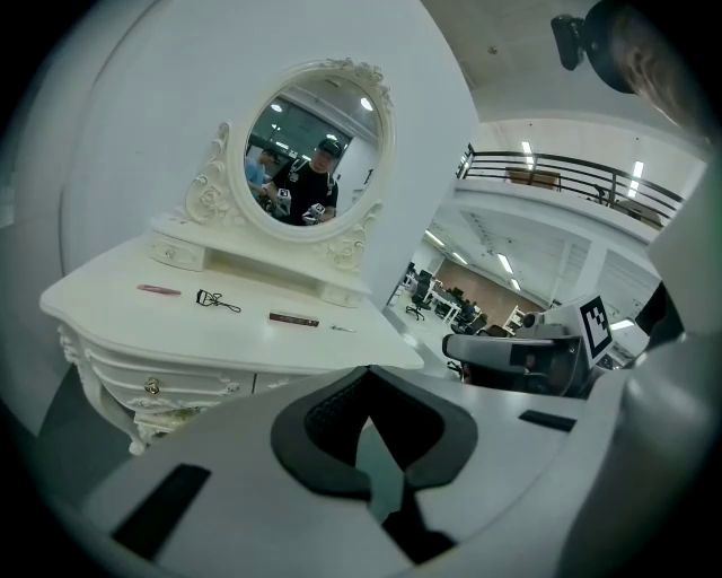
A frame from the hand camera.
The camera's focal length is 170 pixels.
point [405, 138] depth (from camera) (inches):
21.6
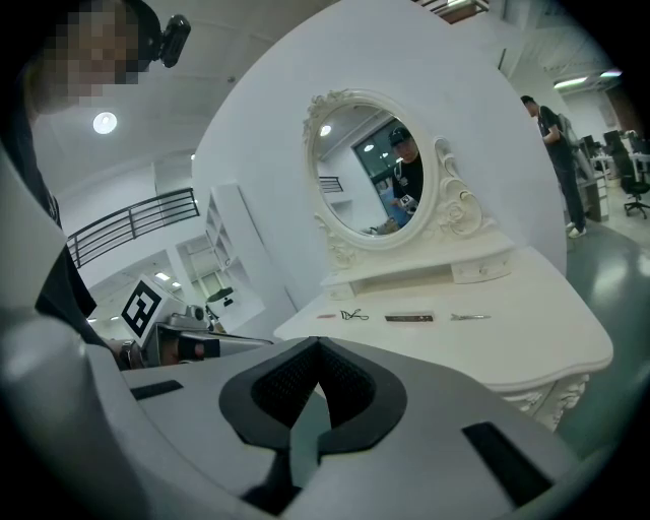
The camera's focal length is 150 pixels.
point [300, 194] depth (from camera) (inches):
33.3
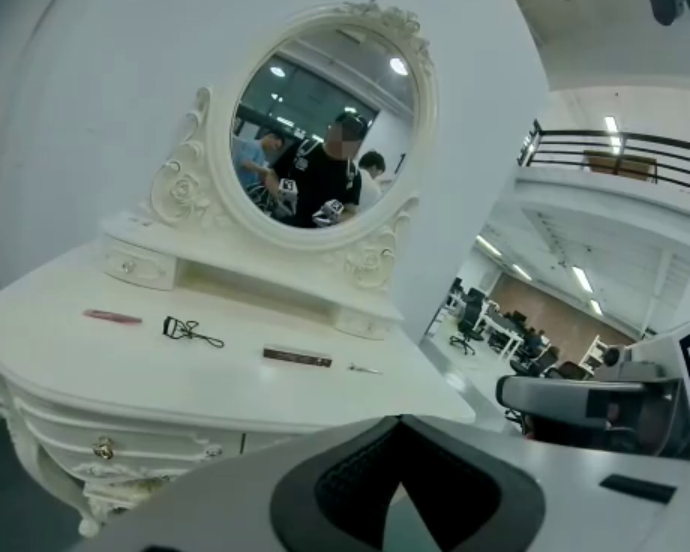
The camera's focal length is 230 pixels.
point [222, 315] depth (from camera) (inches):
17.7
